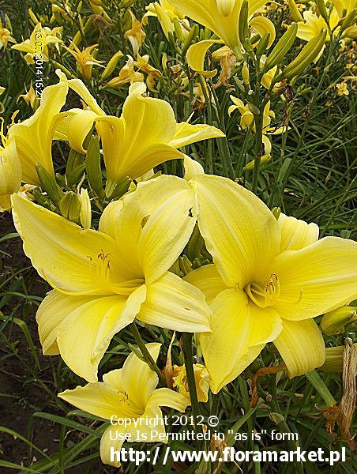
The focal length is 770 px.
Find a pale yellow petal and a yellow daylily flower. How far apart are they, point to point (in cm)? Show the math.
Pale yellow petal: pixel (69, 251), depth ~ 57.1 cm
Yellow daylily flower: pixel (112, 271), depth ~ 58.1 cm
Gap in the image plane ~ 3.4 cm
Depth gap = 58.1 - 57.1 = 1.0 cm
Distance = sqrt(gap in the image plane**2 + depth gap**2) = sqrt(3.4**2 + 1.0**2) = 3.5 cm
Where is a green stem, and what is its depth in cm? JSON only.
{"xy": [190, 374], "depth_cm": 60.3}
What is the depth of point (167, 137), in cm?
59.2
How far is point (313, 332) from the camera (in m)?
0.550
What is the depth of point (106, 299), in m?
0.564
